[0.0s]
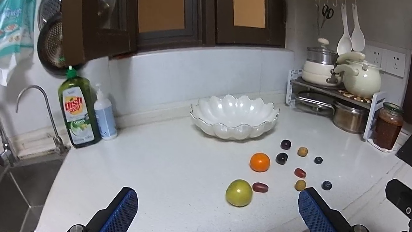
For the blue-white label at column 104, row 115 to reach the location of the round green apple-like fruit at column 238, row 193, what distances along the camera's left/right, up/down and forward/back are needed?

Right by 389 mm, then down by 156 mm, then back by 213 mm

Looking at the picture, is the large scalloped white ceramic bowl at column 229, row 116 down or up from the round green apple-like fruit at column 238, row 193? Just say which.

Up

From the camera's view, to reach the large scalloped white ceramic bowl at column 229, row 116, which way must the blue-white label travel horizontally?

Right

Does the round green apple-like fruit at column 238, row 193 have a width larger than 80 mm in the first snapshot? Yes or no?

No

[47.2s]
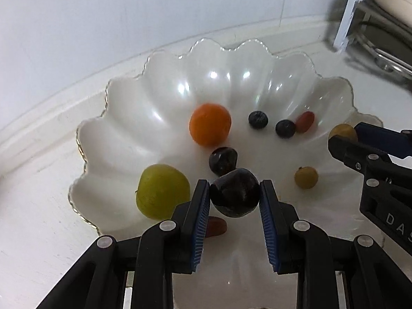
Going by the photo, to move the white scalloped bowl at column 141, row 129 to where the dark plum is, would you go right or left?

Right

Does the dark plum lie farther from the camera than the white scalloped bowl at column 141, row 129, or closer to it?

Closer

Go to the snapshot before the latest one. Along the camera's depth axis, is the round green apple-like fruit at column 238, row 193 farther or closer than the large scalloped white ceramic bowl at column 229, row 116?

Closer

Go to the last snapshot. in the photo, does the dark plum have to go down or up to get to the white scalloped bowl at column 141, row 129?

Up

